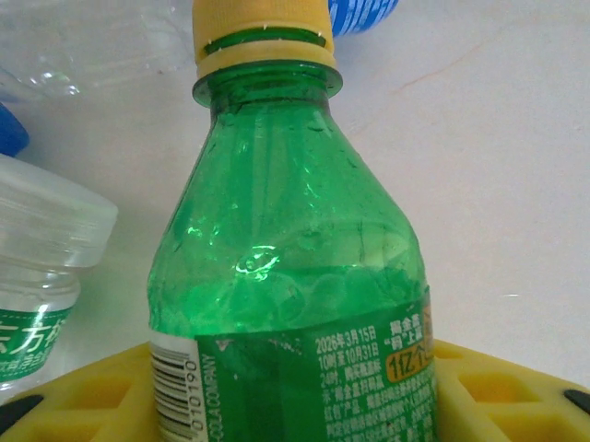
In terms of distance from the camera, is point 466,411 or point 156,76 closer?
point 466,411

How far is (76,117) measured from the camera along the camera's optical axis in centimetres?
12.6

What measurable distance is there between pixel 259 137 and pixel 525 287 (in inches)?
4.76

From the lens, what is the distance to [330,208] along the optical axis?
0.207ft

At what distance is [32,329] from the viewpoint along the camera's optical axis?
0.09 metres

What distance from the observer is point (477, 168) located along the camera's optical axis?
0.443 feet

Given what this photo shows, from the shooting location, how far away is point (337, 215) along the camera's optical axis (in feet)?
0.21

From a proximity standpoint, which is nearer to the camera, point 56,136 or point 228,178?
point 228,178

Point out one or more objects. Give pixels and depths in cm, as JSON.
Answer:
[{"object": "green bottle", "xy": [286, 276], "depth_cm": 5.7}]

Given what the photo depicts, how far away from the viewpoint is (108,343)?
0.408 ft

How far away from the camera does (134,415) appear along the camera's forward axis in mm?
57

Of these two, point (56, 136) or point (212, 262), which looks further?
point (56, 136)

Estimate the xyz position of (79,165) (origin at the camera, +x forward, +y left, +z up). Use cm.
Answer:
(12.6, 7.5, 1.9)

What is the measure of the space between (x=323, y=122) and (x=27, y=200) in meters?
0.07

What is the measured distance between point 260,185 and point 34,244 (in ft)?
0.20

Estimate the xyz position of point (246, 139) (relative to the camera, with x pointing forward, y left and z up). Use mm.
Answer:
(69, 9, 15)

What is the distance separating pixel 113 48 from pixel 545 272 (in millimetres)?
179

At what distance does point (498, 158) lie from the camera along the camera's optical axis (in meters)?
0.14
